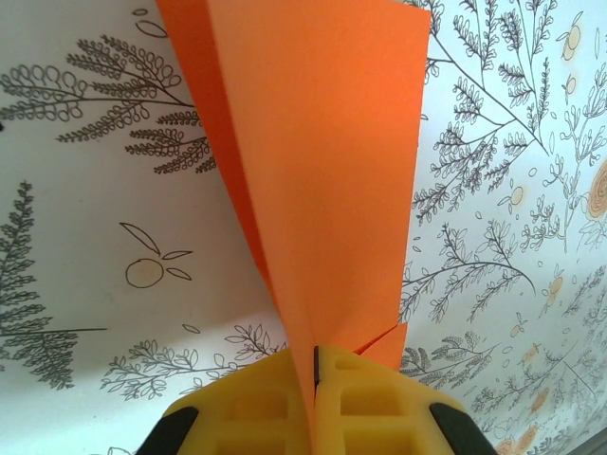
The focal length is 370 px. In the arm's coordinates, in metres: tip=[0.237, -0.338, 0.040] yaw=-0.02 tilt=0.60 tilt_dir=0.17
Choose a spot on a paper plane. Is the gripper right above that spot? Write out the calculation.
Paper plane: pixel (322, 161)
Where the gripper would land: (267, 317)
Error right in the picture ≈ 0.017 m
Error up in the picture ≈ 0.046 m
Picture right, in the arm's axes = (cos(yaw), sin(yaw)) = (cos(-0.02), sin(-0.02)) = (1.000, -0.020)
Picture up, in the arm's axes = (-sin(yaw), cos(yaw)) = (0.020, 1.000)
Move = error right × picture right + error up × picture up = 0.017 × (1.000, -0.020) + 0.046 × (0.020, 1.000) = (0.018, 0.046) m
Goal = tip + move = (0.237, -0.338) + (0.018, 0.046) = (0.255, -0.292) m
Distance to move = √(0.018² + 0.046²) = 0.049 m
Lined up (within 0.02 m)? 0.049 ≥ 0.02, so no
